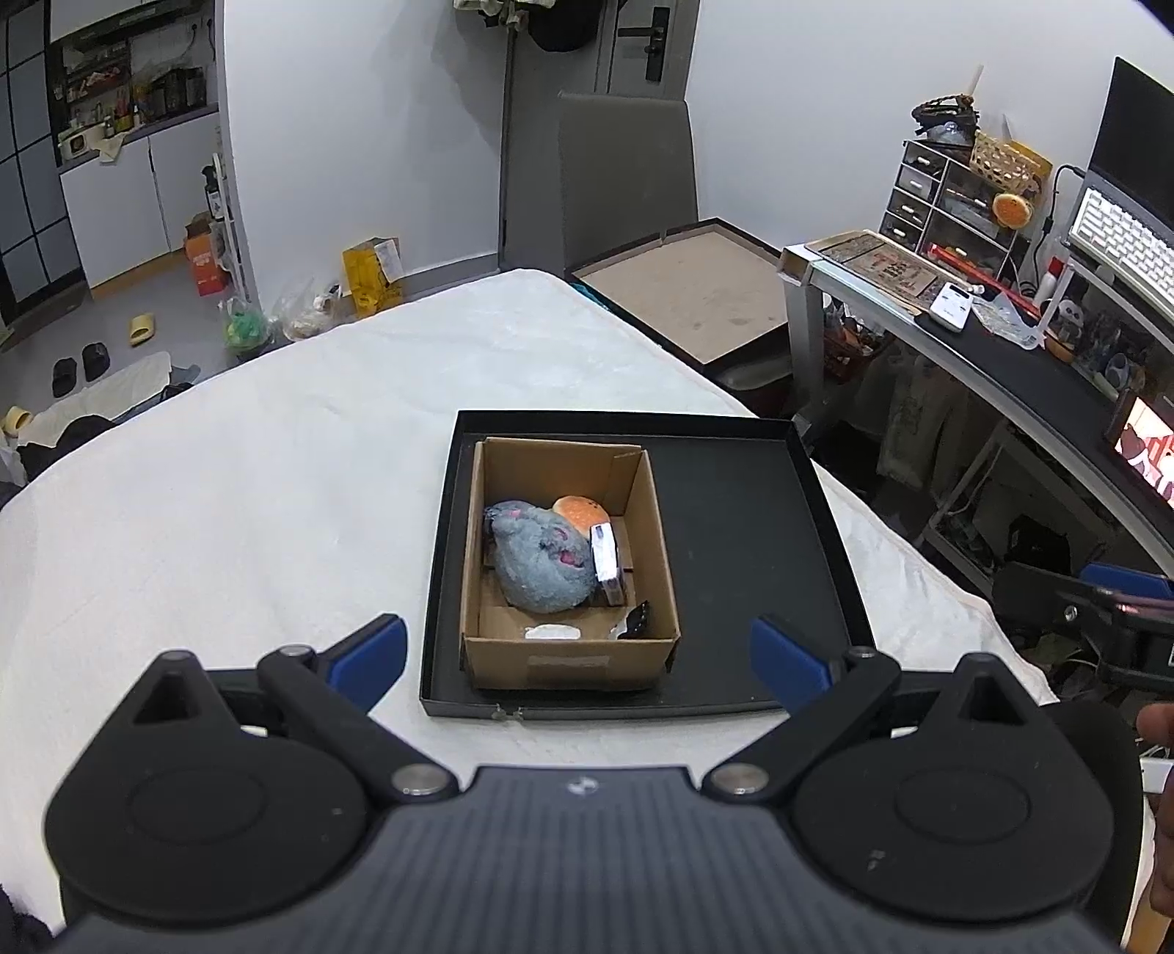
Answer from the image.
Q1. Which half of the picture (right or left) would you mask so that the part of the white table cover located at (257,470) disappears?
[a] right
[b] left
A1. [b] left

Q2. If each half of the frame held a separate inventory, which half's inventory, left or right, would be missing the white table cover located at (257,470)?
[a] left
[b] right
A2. [b] right

